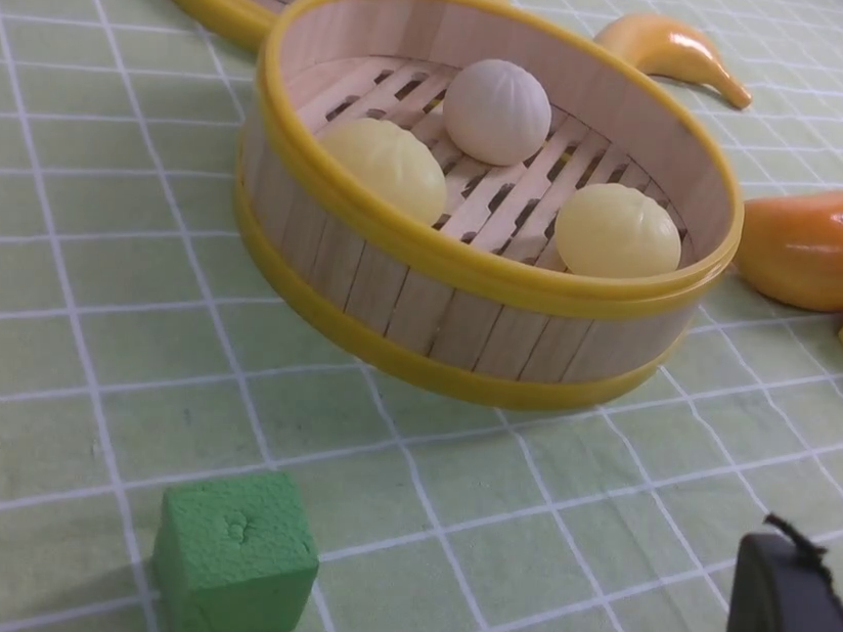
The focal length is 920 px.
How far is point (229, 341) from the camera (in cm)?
34.1
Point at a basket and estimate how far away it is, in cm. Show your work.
Location: (450, 301)
Edge pixels: (253, 103), (697, 298)
Apparent size = sqrt((697 - 253)^2 + (298 - 103)^2) = 485 px
True size ≈ 18.7 cm
Depth = focal length * true size / apparent size = 920 * 18.7 / 485 = 35.5 cm
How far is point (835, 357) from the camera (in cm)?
47.1
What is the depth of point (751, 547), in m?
0.110
